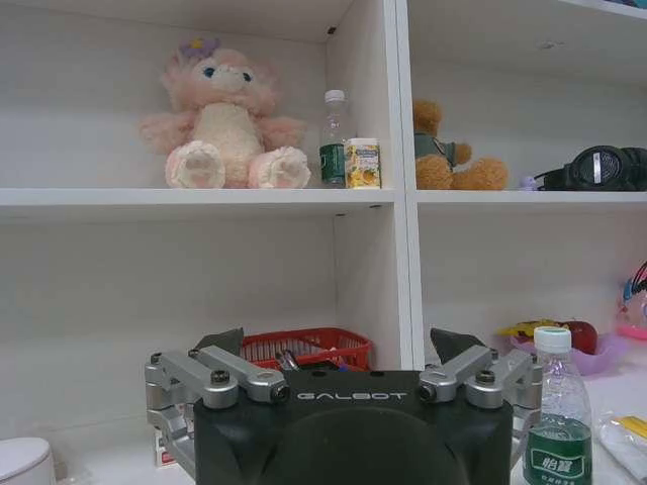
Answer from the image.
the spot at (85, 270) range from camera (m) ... 0.639
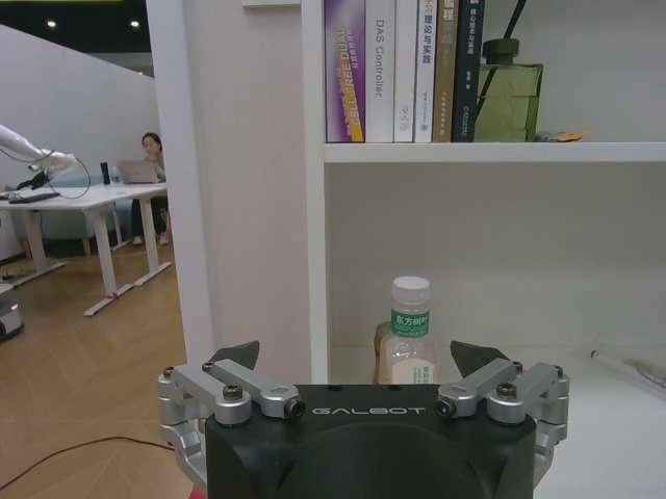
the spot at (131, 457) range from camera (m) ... 1.484
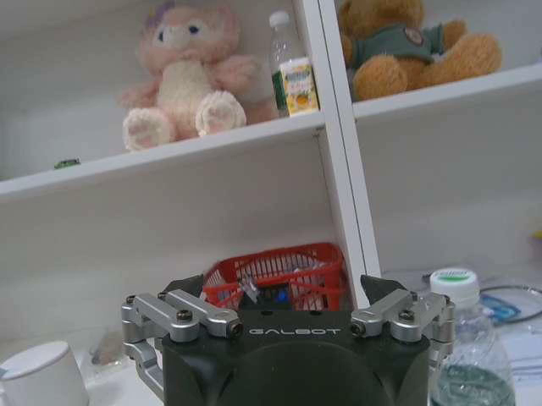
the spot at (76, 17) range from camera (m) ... 0.675
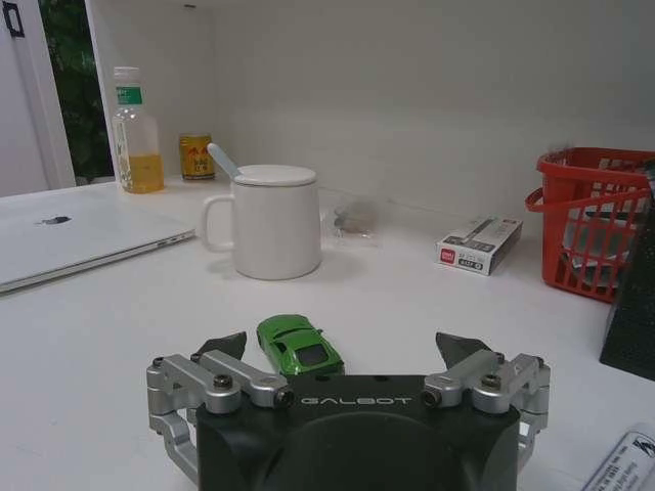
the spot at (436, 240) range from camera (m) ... 0.498
